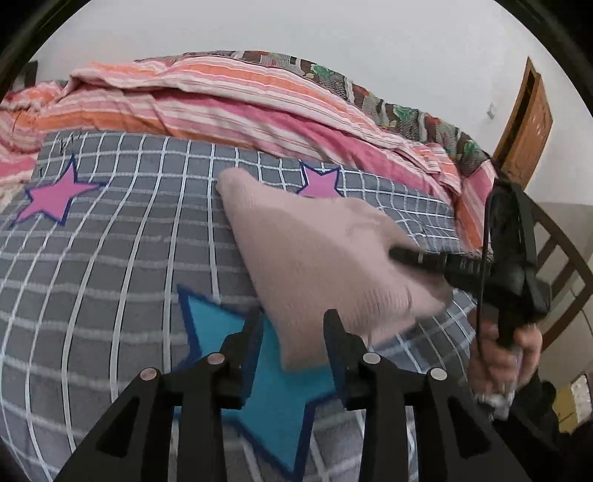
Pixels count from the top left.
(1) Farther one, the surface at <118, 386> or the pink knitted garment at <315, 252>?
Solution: the pink knitted garment at <315, 252>
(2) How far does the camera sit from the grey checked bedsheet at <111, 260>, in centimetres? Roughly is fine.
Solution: 17 centimetres
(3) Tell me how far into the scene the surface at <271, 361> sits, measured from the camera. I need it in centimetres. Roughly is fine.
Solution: 16 centimetres
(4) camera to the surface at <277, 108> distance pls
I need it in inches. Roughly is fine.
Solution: 14 inches
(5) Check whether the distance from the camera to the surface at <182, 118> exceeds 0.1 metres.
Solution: yes
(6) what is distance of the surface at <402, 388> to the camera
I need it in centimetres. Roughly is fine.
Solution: 6 centimetres
